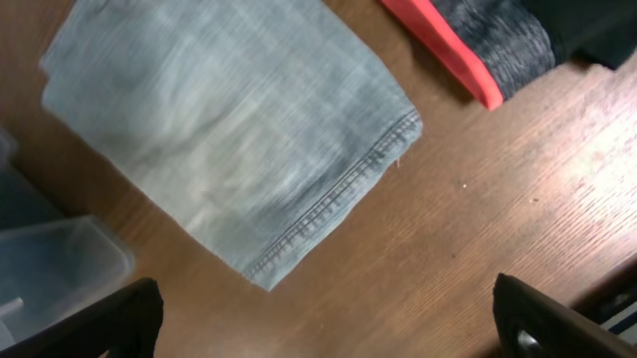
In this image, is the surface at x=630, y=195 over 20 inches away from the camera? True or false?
false
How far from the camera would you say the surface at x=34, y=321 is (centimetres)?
The depth is 21.4 centimetres.
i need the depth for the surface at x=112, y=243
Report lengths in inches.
Around 12.4 inches.
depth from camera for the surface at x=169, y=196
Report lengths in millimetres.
Around 261 millimetres.
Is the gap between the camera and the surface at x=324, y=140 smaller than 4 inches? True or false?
false
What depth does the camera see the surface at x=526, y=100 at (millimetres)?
Around 238 millimetres.
